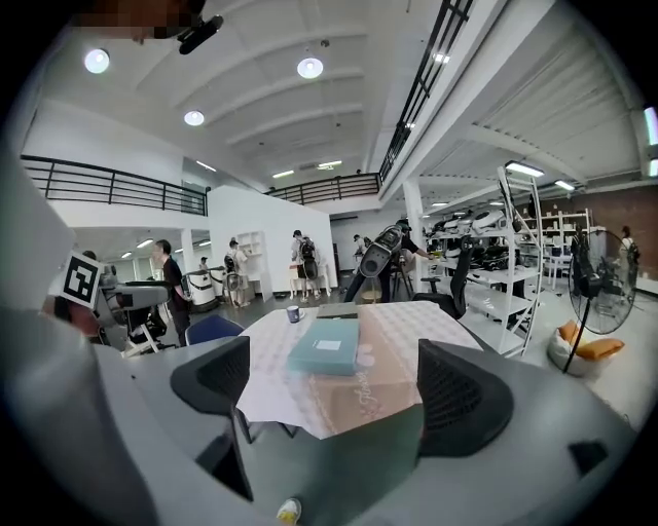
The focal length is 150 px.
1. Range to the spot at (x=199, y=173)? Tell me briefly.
Somewhere near 3.95 metres.
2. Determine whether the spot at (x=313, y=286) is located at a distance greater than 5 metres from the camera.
no
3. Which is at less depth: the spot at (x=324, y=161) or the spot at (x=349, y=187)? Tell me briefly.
The spot at (x=349, y=187), by the look of it.
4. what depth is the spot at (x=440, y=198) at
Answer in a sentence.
The camera is 3.69 metres from the spot at (x=440, y=198).
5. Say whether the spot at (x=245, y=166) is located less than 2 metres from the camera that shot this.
no
